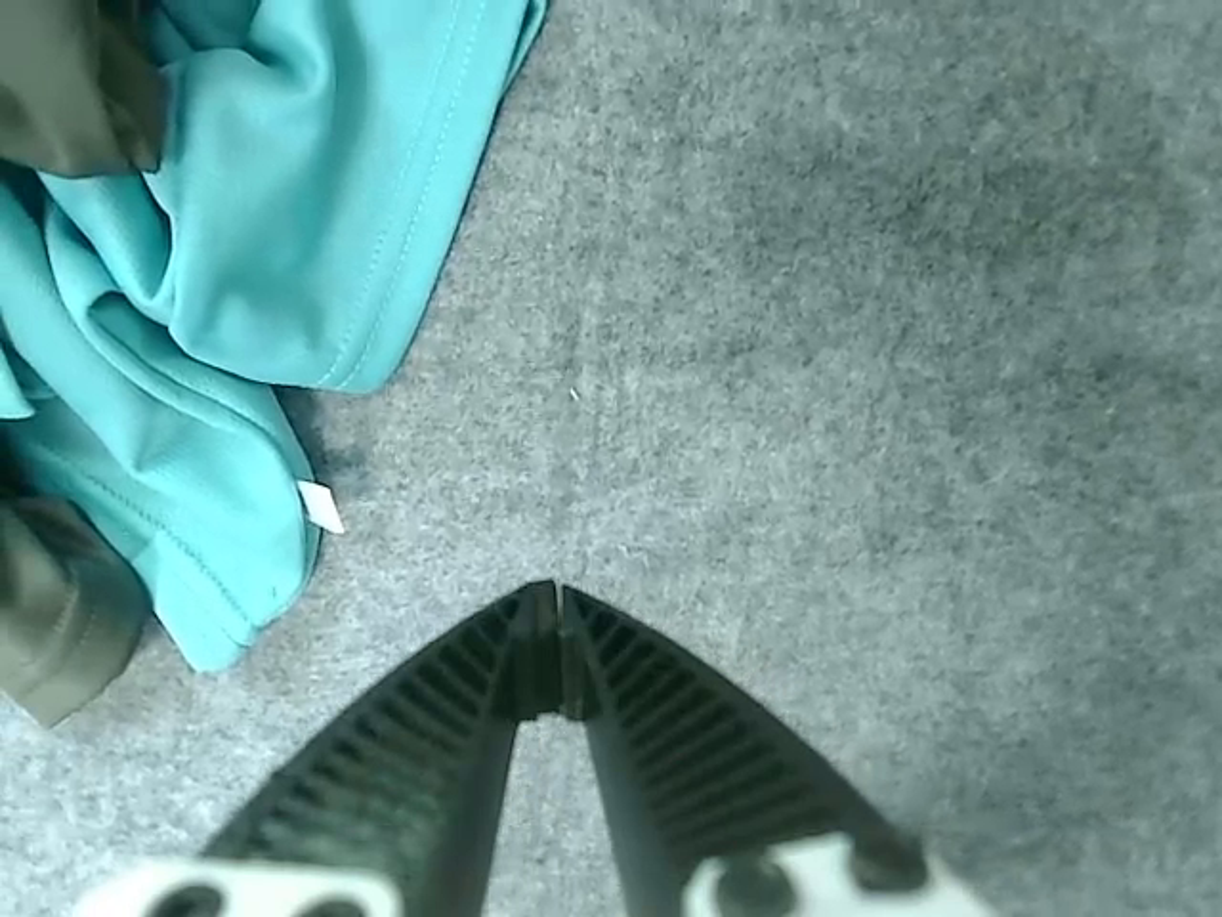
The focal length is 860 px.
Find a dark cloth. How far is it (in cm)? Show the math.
Location: (58, 612)
Edges: (75, 507), (75, 709)
Size in pixels = 709 - 507 = 202 px
Actual size: about 5.5 cm
Distance from the camera = focal length * actual size / size in pixels = 860 * 5.5 / 202 = 23.4 cm
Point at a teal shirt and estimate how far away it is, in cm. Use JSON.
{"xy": [289, 213], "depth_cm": 19.6}
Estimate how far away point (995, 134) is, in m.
0.205
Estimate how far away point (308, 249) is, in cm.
20.5
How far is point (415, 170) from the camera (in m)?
0.208
